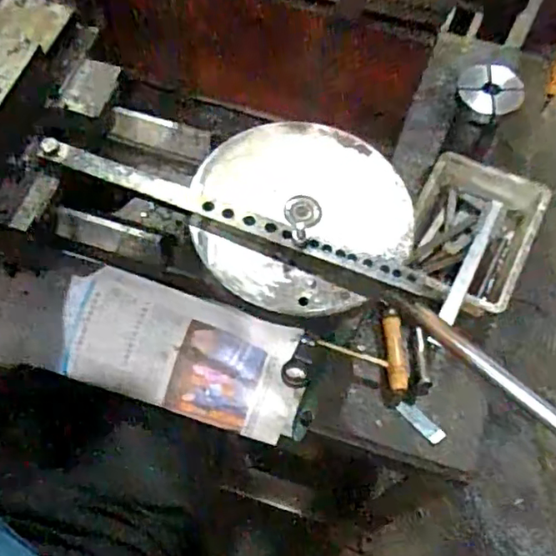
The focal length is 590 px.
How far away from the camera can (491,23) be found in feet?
2.797

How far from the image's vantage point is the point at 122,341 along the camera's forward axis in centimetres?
57.1

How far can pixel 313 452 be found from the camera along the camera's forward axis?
566 mm

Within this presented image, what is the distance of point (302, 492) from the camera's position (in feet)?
1.825

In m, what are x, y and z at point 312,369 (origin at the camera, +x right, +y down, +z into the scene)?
(0.034, 0.094, 0.575)

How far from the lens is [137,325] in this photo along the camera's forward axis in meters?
0.569

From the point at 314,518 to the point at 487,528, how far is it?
16.6 cm

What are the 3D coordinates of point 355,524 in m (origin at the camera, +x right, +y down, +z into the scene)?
(0.077, 0.246, 0.556)

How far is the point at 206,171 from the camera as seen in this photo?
0.513m

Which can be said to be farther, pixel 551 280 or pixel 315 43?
pixel 551 280

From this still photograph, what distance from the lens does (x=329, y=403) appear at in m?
0.572

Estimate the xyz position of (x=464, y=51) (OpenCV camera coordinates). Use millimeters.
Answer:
(249, -297, 839)

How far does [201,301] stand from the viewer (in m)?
0.571

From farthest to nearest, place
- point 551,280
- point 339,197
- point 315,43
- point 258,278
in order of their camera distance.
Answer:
point 551,280 > point 315,43 > point 339,197 > point 258,278

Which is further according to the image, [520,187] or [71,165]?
[520,187]

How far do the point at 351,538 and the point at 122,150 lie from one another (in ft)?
1.433

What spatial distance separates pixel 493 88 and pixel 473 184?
10.1 centimetres

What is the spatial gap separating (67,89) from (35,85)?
0.028m

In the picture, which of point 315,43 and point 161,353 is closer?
point 161,353

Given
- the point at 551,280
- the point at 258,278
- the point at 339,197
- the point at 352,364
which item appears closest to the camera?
the point at 258,278

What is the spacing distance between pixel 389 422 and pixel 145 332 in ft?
0.838

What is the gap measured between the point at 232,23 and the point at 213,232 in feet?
0.938

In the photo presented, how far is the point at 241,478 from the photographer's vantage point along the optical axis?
1.813 ft
